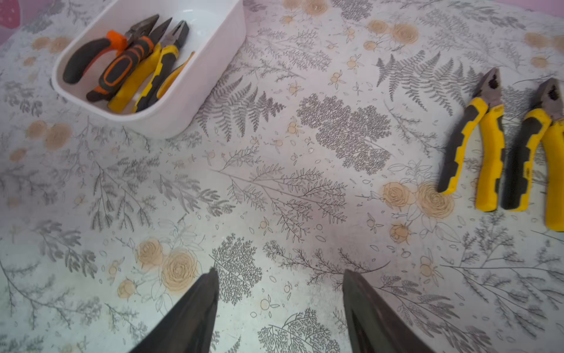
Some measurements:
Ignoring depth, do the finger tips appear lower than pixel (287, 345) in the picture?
No
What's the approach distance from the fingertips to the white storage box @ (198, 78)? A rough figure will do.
202 mm
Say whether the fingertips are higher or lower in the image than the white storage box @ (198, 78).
Lower
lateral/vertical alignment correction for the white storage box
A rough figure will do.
Left: 99 mm, then up: 76 mm
